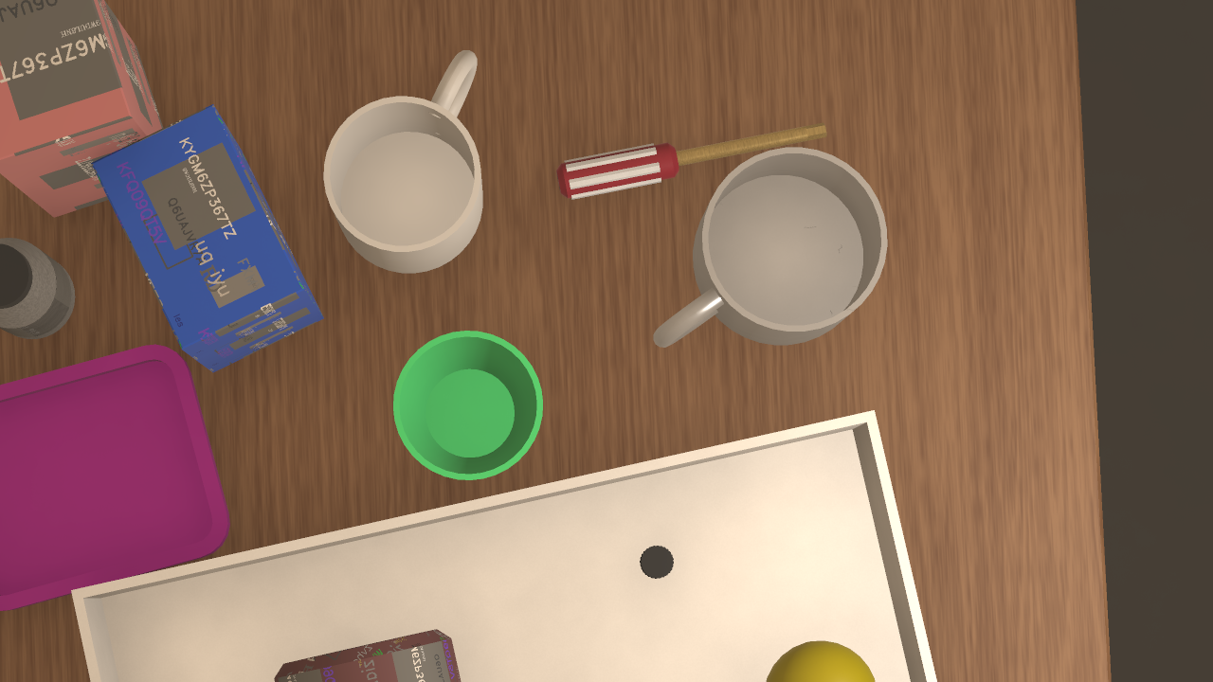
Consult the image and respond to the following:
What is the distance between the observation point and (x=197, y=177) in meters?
1.580

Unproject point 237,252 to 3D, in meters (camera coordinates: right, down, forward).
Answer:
(-0.170, -0.041, 1.578)

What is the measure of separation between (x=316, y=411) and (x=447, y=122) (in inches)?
6.97

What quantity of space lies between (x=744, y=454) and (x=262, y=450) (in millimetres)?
245

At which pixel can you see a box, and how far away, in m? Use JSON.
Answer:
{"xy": [207, 240], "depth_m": 1.578}

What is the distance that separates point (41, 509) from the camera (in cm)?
172.8

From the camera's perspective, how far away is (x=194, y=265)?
5.174 feet

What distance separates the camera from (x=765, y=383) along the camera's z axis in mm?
1746

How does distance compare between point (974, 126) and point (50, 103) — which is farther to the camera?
point (974, 126)

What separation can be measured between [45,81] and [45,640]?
335 millimetres

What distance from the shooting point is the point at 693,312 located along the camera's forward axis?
5.474ft

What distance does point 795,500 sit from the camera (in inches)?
68.45

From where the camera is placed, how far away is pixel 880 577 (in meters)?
1.737

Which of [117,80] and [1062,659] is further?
[1062,659]

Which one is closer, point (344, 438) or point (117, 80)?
point (117, 80)

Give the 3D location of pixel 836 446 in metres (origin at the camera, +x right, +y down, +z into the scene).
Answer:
(0.117, 0.054, 1.741)

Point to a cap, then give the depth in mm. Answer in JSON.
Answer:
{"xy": [657, 562], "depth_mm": 1719}

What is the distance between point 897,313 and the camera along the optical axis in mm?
1750

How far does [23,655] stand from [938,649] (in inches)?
18.25
